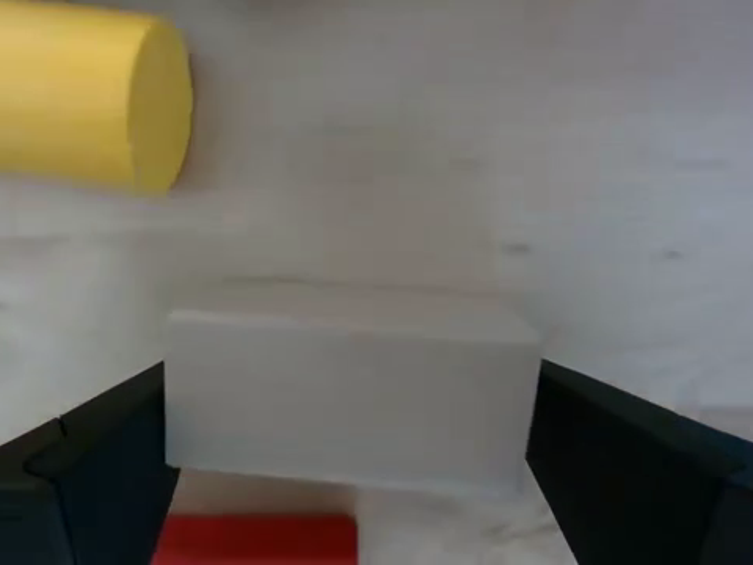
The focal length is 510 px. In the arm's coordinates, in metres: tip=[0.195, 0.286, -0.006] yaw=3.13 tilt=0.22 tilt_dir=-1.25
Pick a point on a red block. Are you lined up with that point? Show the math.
Red block: at (254, 539)
Spot straight below the gripper: (349, 376)
Error right in the image ≈ -0.023 m
Error up in the image ≈ -0.042 m
Image right, in the arm's axes = (cos(yaw), sin(yaw)) = (cos(3.13), sin(3.13)) = (-1.000, 0.012)
Image up, in the arm's axes = (-sin(yaw), cos(yaw)) = (-0.012, -1.000)
Move = error right × image right + error up × image up = -0.023 × (-1.000, 0.012) + (-0.042) × (-0.012, -1.000) = (0.024, 0.042) m
New position = tip + move = (0.195, 0.286) + (0.024, 0.042) = (0.219, 0.328) m
Length of the move = √(0.024² + 0.042²) = 0.048 m
Lined up (within 0.02 m)? 0.048 ≥ 0.02, so no
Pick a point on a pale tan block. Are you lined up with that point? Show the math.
Pale tan block: at (347, 390)
Spot straight below the gripper: (349, 376)
Error right in the image ≈ -0.001 m
Error up in the image ≈ 0.006 m (measured in the arm's xy plane; from this camera angle, the point appears below the landing spot)
Image right, in the arm's axes = (cos(yaw), sin(yaw)) = (cos(3.13), sin(3.13)) = (-1.000, 0.012)
Image up, in the arm's axes = (-sin(yaw), cos(yaw)) = (-0.012, -1.000)
Move = error right × image right + error up × image up = -0.001 × (-1.000, 0.012) + 0.006 × (-0.012, -1.000) = (0.001, -0.006) m
New position = tip + move = (0.195, 0.286) + (0.001, -0.006) = (0.196, 0.280) m
Length of the move = √(0.001² + (-0.006)²) = 0.006 m
Lined up (within 0.02 m)? 0.006 < 0.02, so yes
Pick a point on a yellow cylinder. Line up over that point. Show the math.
Yellow cylinder: at (0, 87)
Spot straight below the gripper: (349, 376)
Error right in the image ≈ -0.058 m
Error up in the image ≈ 0.054 m
Image right, in the arm's axes = (cos(yaw), sin(yaw)) = (cos(3.13), sin(3.13)) = (-1.000, 0.012)
Image up, in the arm's axes = (-sin(yaw), cos(yaw)) = (-0.012, -1.000)
Move = error right × image right + error up × image up = -0.058 × (-1.000, 0.012) + 0.054 × (-0.012, -1.000) = (0.057, -0.055) m
New position = tip + move = (0.195, 0.286) + (0.057, -0.055) = (0.252, 0.231) m
Length of the move = √(0.057² + (-0.055)²) = 0.079 m
Lined up to begin with (within 0.02 m)? 0.079 ≥ 0.02, so no
